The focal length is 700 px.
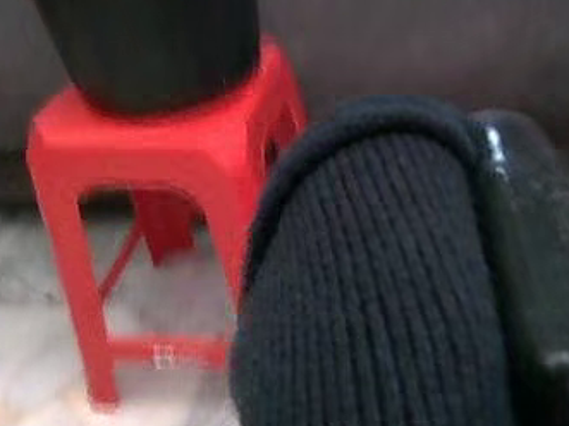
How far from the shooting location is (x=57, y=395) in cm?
106.5

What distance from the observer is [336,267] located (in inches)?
2.42

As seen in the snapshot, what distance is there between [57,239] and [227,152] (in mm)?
262

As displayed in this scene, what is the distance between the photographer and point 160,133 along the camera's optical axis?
801 millimetres

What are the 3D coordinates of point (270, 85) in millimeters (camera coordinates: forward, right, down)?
(839, -16, -154)

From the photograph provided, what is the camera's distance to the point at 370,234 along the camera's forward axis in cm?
6.1

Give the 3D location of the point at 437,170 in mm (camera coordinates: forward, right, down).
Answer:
(65, 14, -4)

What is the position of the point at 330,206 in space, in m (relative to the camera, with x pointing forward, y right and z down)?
(0.064, 0.004, -0.001)

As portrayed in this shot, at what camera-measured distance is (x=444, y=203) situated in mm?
62

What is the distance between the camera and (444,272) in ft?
0.196

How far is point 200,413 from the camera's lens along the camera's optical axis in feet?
3.279

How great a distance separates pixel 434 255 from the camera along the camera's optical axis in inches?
2.35

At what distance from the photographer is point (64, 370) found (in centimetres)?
110.3
